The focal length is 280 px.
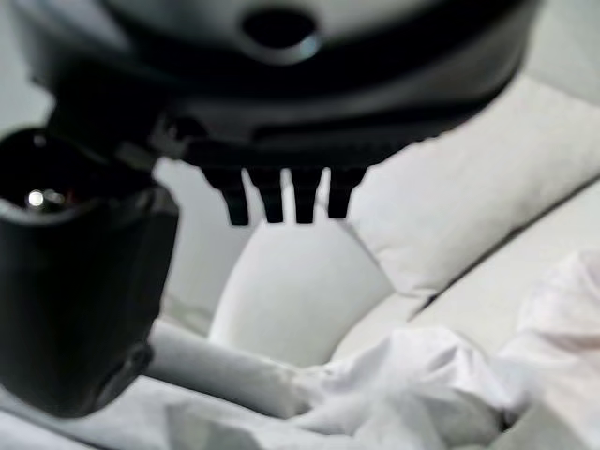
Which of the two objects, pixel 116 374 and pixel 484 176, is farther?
pixel 484 176

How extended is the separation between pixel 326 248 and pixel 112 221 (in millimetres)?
618

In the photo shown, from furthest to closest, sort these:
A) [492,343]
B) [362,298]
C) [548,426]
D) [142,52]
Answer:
1. [362,298]
2. [492,343]
3. [548,426]
4. [142,52]

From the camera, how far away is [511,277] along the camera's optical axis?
0.373 m

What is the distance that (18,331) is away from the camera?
77 mm

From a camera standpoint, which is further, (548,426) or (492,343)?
(492,343)

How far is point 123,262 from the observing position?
0.231 ft

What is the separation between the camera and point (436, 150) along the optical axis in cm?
45.8

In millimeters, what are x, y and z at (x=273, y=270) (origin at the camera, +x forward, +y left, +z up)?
(644, 59, -83)

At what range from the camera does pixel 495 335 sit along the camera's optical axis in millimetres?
331

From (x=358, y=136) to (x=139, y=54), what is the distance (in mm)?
48

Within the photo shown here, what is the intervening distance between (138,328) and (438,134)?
11.0cm

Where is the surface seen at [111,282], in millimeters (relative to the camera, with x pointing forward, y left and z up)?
(81, 54, -14)

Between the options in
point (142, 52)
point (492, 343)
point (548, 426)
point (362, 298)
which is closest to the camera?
point (142, 52)

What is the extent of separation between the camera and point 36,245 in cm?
6.7

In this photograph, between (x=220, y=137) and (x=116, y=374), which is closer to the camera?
(x=220, y=137)

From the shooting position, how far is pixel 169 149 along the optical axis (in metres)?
0.067

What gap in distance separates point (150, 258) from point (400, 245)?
1.881ft

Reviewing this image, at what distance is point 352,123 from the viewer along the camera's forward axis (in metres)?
0.065

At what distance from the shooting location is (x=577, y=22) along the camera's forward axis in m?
0.487

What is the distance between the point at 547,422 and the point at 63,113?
22.4 centimetres

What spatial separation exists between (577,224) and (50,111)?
47.9 cm

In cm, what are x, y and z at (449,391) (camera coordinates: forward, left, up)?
(13.2, -7.0, -7.4)
